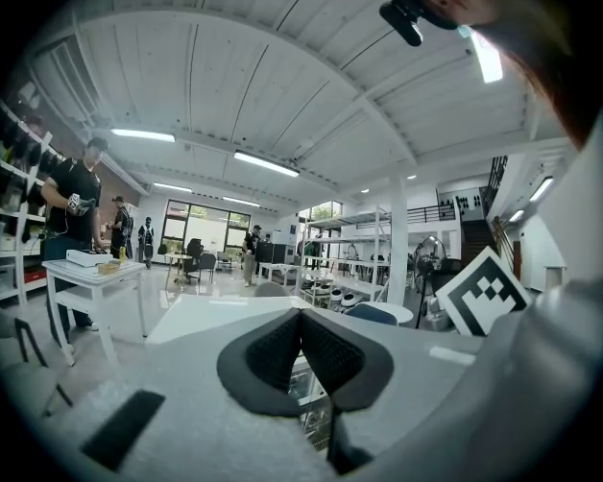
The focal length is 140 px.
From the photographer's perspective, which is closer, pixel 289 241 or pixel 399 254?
pixel 399 254

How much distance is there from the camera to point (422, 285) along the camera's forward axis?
1.598 meters

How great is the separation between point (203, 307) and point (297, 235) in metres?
4.871

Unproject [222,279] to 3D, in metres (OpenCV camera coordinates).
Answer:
(-2.369, 1.182, 3.963)

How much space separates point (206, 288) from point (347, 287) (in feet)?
10.446

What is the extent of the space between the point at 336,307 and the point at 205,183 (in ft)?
14.801

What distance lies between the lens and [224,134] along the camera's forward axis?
1957 millimetres

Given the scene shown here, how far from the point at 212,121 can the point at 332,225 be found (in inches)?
126.03

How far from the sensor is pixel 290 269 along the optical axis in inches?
127.49

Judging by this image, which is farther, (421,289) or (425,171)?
(425,171)

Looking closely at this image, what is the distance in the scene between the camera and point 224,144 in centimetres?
208.1

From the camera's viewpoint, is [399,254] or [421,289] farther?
[399,254]

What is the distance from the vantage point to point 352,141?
202.7 centimetres

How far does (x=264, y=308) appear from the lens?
1.297 ft

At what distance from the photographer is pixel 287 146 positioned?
231.7cm

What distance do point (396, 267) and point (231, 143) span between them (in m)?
3.627

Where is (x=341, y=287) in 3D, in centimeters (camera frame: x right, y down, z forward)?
(81.2, 95.4, 283.8)

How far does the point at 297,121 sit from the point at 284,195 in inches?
116.85

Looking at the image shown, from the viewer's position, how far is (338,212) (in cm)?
510.0

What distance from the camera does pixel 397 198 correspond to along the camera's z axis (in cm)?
230.8

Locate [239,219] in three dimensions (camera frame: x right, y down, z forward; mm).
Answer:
(-2147, -744, 4753)

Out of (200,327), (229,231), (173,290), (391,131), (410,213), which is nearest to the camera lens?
(200,327)

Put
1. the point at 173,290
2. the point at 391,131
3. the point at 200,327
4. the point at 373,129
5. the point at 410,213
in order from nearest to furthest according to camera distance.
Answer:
the point at 200,327
the point at 391,131
the point at 373,129
the point at 173,290
the point at 410,213
